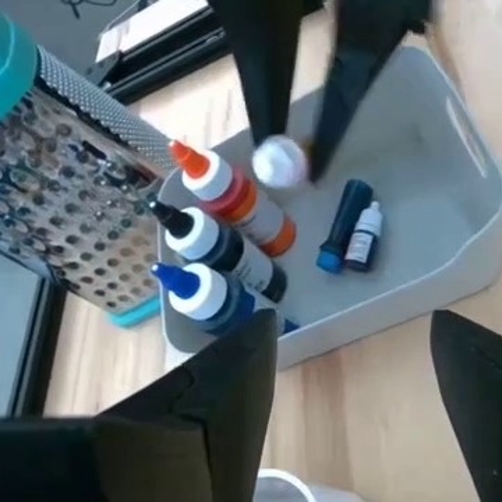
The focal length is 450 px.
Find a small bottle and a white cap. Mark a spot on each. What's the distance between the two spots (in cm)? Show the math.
Small bottle: pixel (208, 297), depth ≈ 23.0 cm
White cap: pixel (279, 162), depth ≈ 15.6 cm
Offset in the image plane ≈ 6.8 cm
Depth offset = 23.0 - 15.6 = 7.4 cm
Total distance = √(offset in the image plane² + depth offset²) = √(6.8² + 7.4²) = 10.0 cm
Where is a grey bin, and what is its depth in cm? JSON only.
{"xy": [413, 151], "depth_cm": 31.1}
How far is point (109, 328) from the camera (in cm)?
39.3
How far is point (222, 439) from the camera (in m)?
0.066
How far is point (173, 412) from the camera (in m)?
0.061
